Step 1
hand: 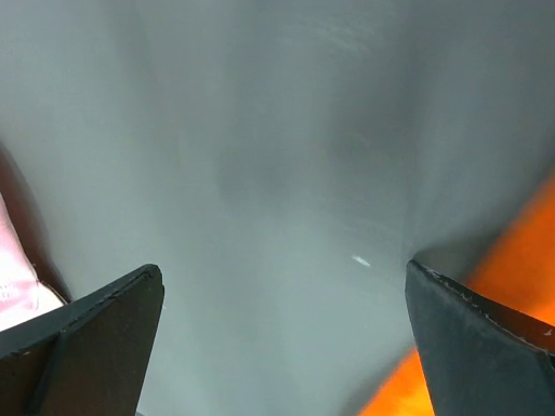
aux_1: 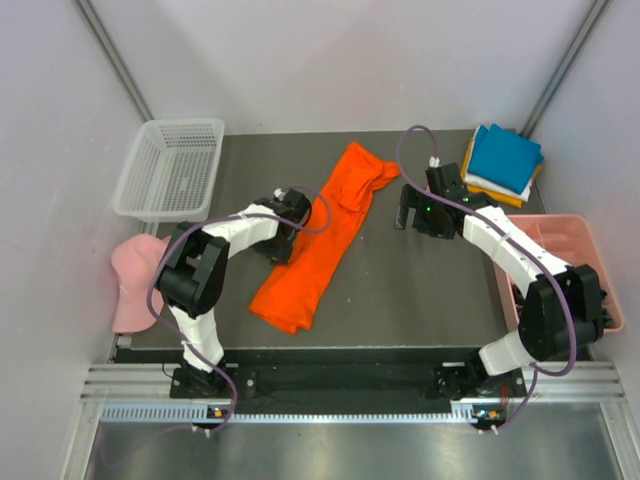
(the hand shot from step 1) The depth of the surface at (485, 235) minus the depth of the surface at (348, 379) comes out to -7.2cm.
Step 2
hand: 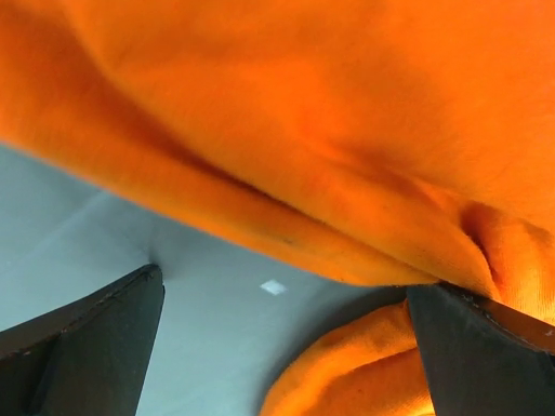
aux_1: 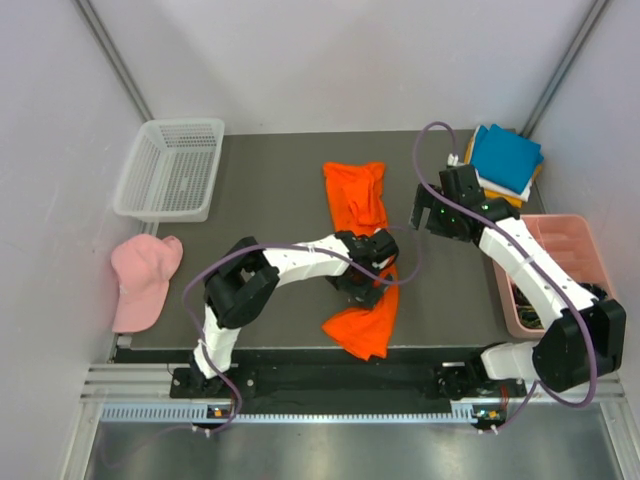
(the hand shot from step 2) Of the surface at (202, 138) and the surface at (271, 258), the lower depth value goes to the surface at (202, 138).
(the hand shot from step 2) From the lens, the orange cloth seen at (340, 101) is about 10.2cm away.
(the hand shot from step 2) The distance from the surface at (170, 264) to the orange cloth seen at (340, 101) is 8.4cm.
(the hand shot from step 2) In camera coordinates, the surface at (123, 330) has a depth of 11.4cm.
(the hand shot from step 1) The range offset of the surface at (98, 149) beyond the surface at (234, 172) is 4.0cm.
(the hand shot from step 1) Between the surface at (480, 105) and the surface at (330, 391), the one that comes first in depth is the surface at (480, 105).
